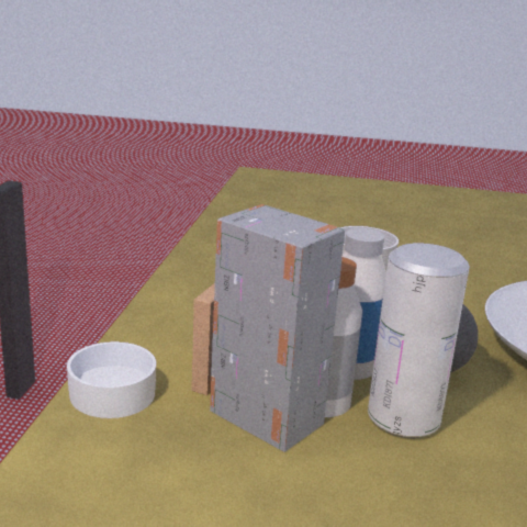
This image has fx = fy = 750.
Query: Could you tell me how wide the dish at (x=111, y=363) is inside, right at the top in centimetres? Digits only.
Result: 6
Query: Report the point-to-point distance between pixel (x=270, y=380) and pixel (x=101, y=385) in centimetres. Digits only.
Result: 12
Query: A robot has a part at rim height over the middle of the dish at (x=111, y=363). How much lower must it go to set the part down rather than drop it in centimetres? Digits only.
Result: 2
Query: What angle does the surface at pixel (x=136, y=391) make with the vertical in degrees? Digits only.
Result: 1
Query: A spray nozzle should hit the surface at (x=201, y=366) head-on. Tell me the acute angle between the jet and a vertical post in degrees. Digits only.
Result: 90
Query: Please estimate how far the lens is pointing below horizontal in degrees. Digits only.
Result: 23
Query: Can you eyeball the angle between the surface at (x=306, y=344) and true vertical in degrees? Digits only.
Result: 0
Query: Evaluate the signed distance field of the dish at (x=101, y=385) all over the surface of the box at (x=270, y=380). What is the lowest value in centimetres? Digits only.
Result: 5
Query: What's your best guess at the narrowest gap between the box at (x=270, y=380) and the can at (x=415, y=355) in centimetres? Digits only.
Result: 4
